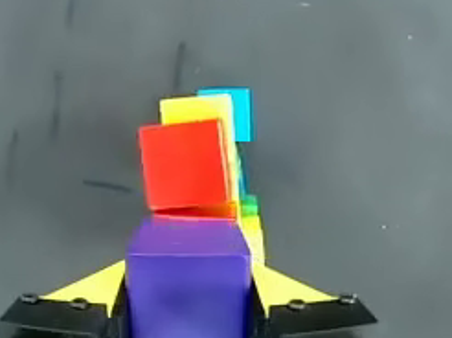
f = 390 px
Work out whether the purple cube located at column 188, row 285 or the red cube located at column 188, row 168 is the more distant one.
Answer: red cube
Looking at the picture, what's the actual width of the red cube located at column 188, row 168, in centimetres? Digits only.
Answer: 3.0
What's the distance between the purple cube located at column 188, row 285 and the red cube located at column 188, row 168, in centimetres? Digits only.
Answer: 4.9
